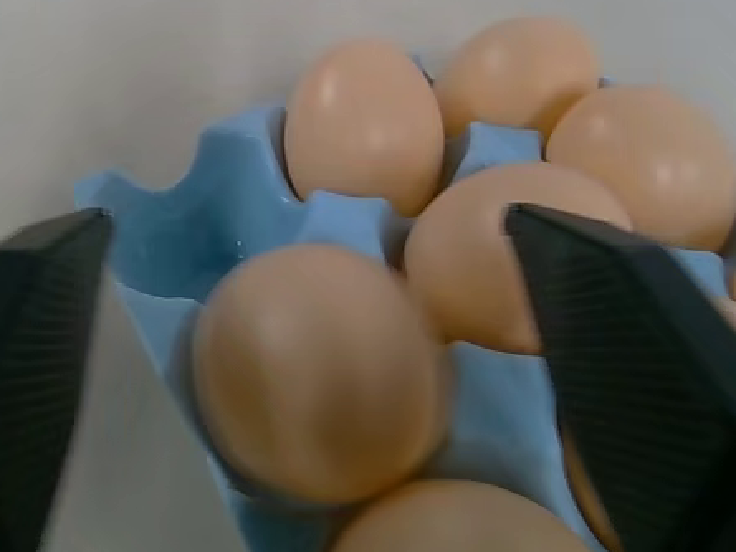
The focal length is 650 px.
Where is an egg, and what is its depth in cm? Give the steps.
Location: (320, 369)
Edges: (248, 261), (385, 489)
Apparent span = sqrt((385 - 248)**2 + (489 - 261)**2) = 266 px
Physical span ~ 4.6 cm
Depth = focal length * physical span / apparent span = 650 * 4.6 / 266 = 11.2 cm
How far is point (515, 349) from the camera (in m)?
0.121
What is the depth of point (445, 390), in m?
0.112
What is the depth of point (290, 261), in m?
0.122
